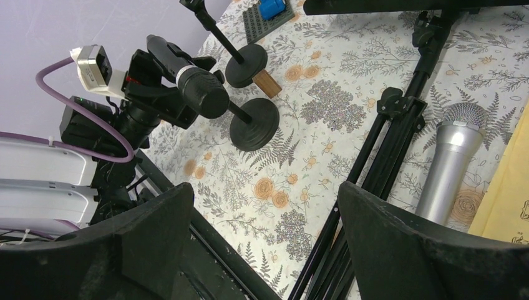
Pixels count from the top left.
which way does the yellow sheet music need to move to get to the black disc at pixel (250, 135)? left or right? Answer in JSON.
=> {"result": "left"}
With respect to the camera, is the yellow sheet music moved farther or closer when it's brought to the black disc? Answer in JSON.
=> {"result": "farther"}
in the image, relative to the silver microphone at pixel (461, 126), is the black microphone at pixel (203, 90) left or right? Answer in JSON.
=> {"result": "left"}
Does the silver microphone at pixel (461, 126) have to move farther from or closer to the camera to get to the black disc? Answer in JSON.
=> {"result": "farther"}
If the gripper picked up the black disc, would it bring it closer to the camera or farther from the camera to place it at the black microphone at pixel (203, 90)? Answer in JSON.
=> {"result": "closer"}
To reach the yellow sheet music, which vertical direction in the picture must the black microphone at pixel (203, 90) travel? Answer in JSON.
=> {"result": "down"}
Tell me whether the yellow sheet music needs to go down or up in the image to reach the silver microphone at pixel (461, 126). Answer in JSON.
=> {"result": "up"}
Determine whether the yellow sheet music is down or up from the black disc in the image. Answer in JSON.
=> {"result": "down"}
